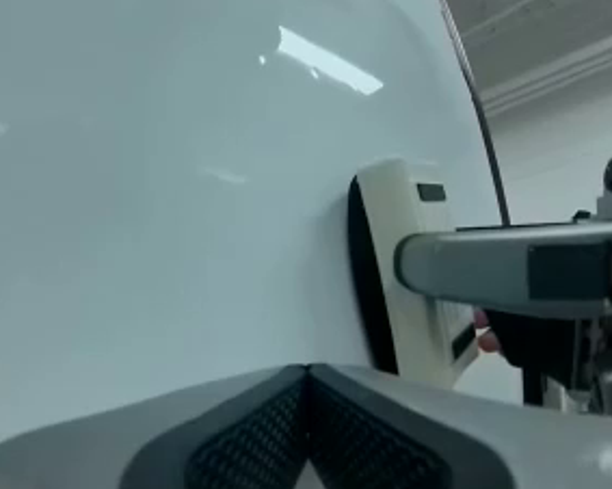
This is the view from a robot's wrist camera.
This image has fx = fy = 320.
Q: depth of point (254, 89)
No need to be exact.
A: Approximately 14 centimeters.
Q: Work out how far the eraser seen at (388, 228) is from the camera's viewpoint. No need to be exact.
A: Approximately 15 centimeters.
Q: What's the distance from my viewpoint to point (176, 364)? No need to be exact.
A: Approximately 10 centimeters.
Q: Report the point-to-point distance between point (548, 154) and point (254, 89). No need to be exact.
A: Approximately 375 centimeters.
